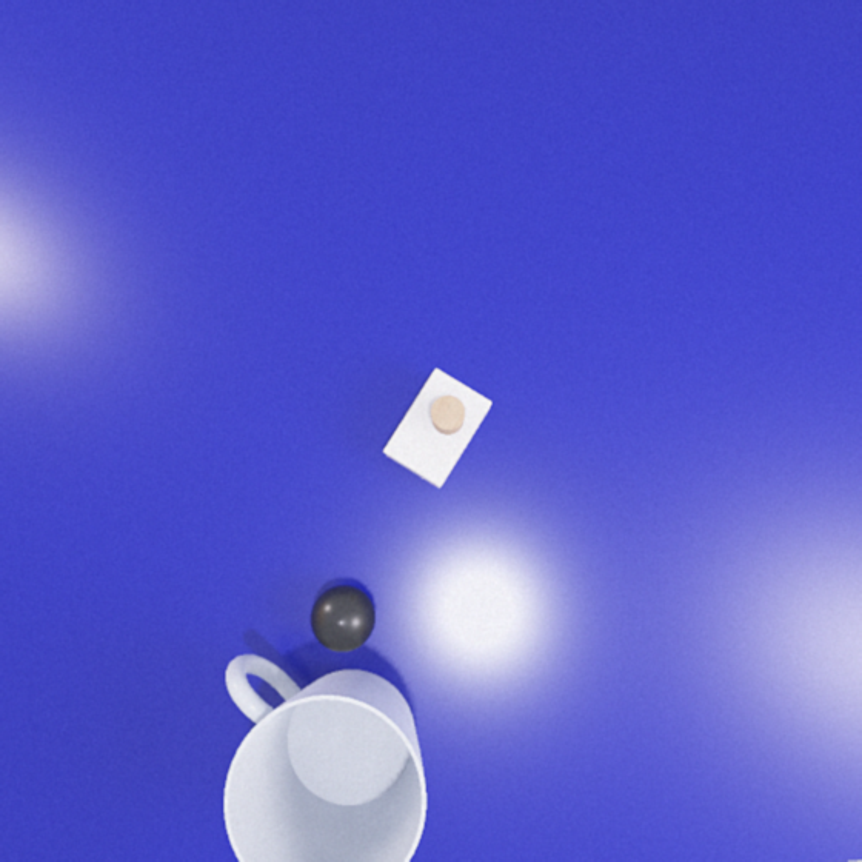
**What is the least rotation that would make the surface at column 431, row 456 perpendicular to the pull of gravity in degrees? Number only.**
0

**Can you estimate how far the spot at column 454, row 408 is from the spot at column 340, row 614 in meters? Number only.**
0.137

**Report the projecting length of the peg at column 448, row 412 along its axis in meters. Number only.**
0.028

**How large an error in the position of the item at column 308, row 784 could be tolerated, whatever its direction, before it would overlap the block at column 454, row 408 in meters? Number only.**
0.121

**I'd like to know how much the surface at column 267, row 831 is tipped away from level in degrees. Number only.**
85

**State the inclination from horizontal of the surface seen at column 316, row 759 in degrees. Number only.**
0

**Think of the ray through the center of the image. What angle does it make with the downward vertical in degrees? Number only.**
7

